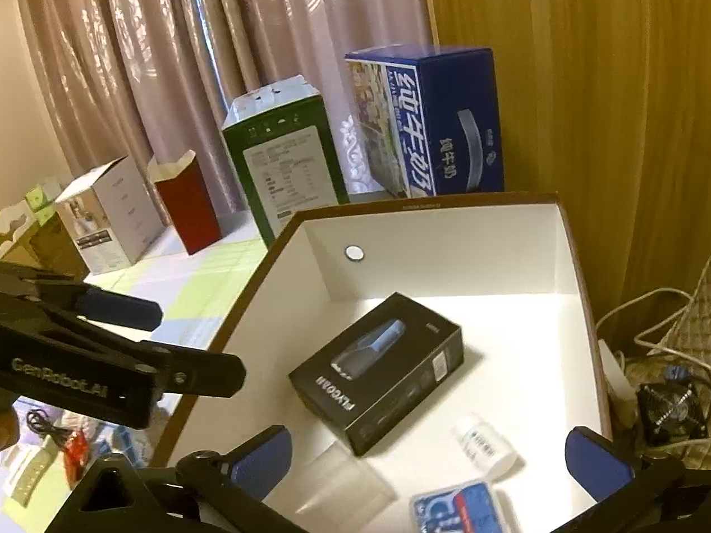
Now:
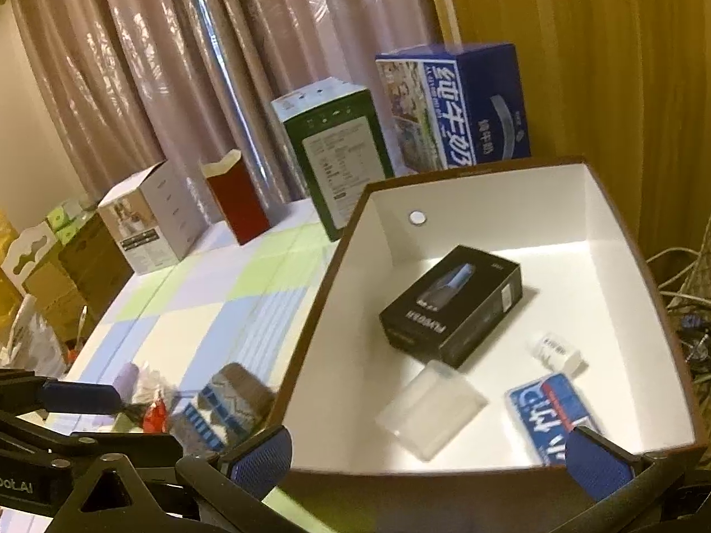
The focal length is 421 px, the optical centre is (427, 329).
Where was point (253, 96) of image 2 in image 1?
[241, 84]
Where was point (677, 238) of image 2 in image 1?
[670, 278]
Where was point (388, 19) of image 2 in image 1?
[385, 13]
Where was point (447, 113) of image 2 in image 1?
[408, 127]
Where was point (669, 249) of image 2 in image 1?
[659, 289]
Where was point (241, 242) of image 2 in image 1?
[189, 252]
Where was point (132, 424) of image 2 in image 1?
[59, 451]
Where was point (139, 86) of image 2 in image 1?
[128, 67]
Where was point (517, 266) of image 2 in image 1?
[458, 329]
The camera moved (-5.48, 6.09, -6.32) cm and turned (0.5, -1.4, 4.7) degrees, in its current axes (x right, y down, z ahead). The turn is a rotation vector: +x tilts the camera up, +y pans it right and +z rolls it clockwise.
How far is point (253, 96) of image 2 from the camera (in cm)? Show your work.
Match in image 1: (241, 84)
Lens distortion: too large to triangulate
Estimated depth ≈ 122.7 cm
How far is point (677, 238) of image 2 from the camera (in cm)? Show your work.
Match in image 1: (670, 278)
Lens distortion: too large to triangulate
Estimated depth ≈ 75.3 cm
